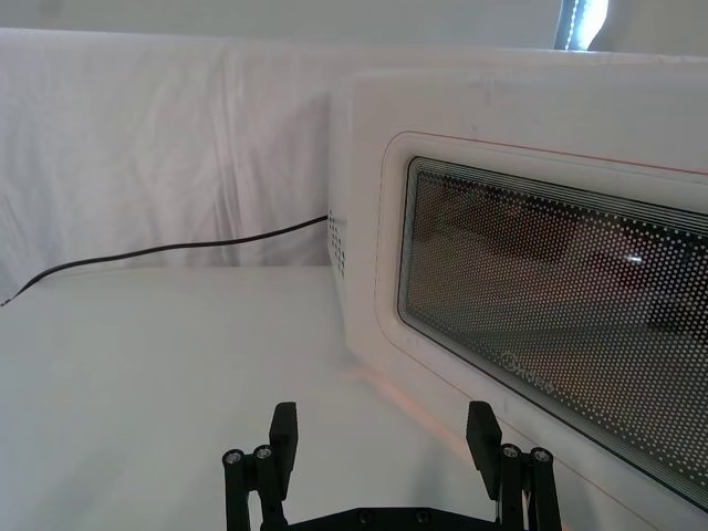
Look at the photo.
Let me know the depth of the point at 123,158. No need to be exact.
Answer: 61 cm
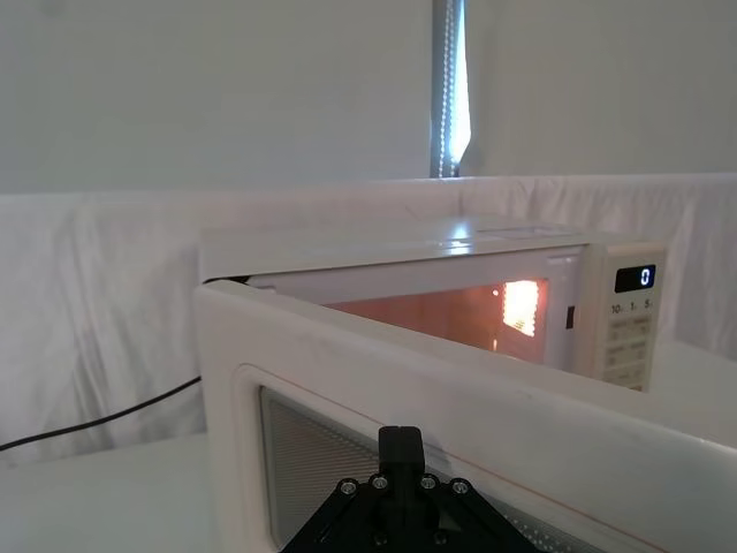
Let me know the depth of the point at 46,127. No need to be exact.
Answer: 73 cm
